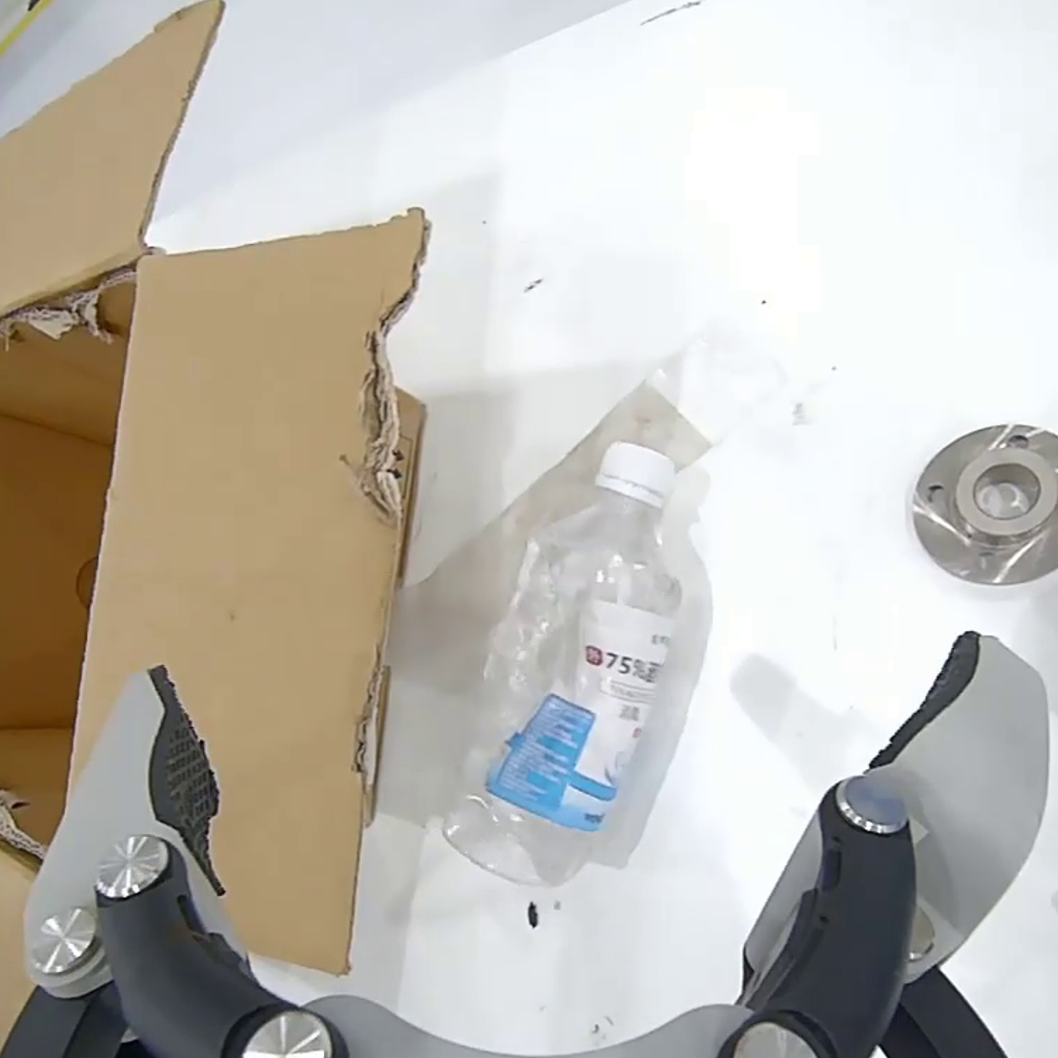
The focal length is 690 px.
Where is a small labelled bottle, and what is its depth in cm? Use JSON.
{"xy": [572, 676], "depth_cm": 27.4}
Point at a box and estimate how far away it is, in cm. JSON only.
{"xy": [134, 459], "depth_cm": 23.9}
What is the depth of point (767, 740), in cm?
27.4
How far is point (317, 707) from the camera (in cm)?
20.9
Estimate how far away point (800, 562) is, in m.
0.274
